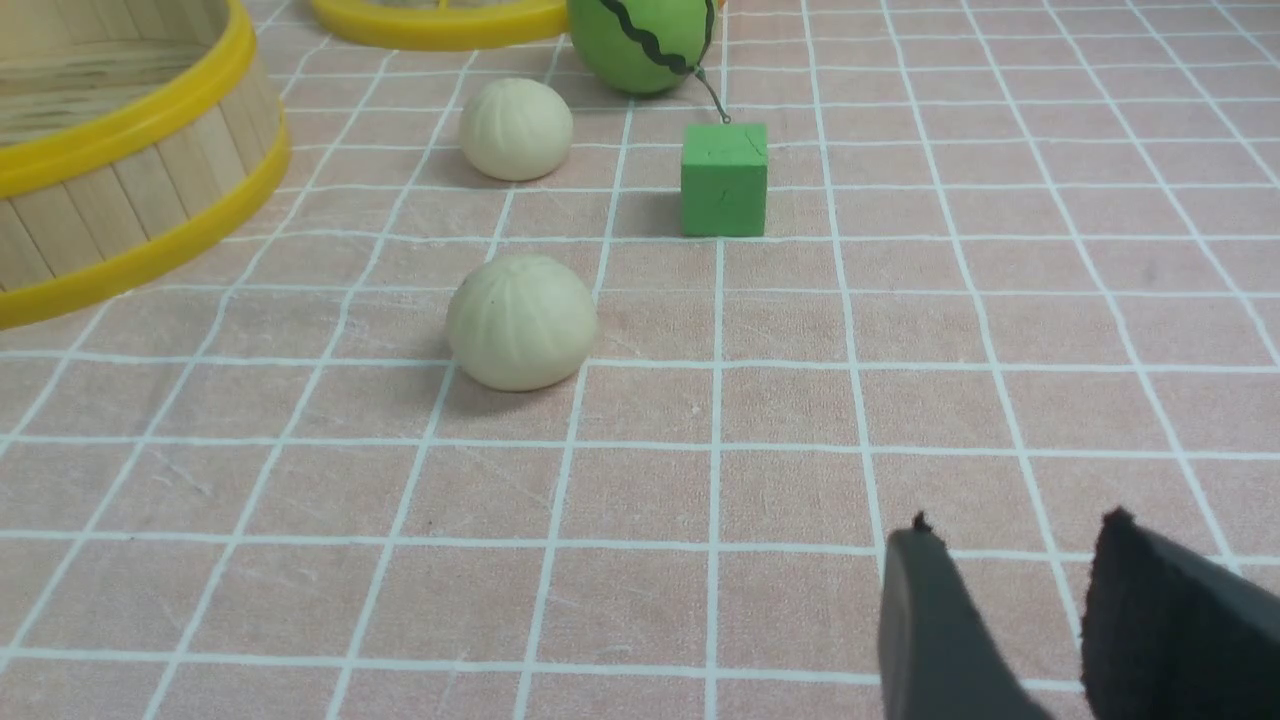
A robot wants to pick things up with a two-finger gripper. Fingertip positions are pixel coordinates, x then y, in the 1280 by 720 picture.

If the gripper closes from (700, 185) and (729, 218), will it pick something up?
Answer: No

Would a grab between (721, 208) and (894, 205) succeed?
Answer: No

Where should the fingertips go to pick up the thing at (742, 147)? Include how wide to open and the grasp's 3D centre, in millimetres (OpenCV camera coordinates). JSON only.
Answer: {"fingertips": [[661, 197], [789, 198]], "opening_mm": 57, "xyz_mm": [29, -80, 405]}

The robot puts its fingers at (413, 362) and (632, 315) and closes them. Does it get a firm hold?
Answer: Yes

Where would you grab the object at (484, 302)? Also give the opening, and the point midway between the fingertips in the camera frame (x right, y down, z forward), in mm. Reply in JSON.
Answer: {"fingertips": [[414, 355], [638, 339]], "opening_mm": 82, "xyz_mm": [-49, -11, 333]}

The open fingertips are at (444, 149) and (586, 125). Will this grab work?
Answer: Yes

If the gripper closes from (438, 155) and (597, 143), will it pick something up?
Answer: Yes

